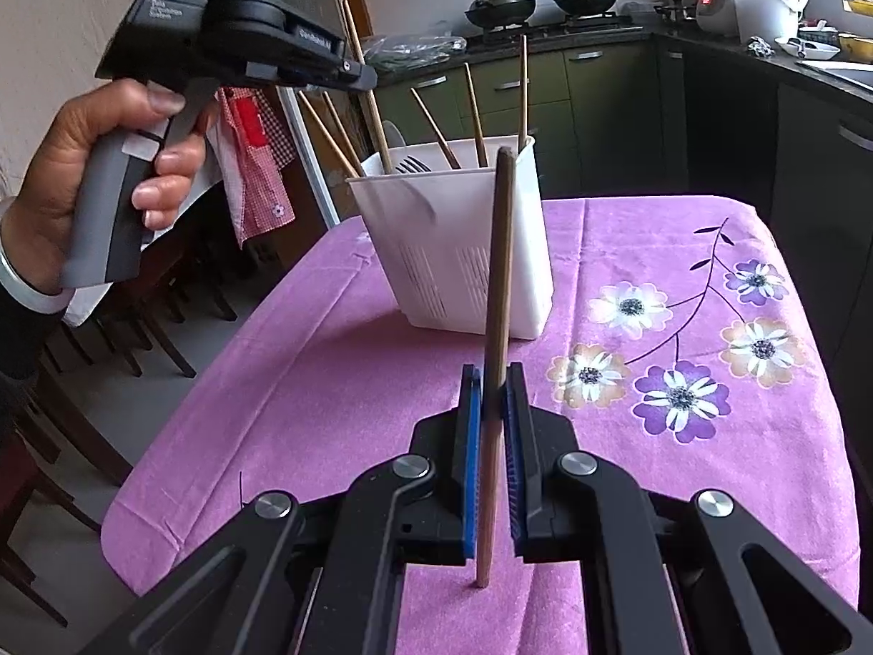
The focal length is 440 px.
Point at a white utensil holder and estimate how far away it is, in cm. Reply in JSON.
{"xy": [453, 247], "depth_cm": 32.9}
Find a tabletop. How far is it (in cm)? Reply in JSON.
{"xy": [317, 376], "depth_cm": 38.3}
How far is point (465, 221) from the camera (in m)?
0.309
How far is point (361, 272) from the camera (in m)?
0.521
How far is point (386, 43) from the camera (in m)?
1.666
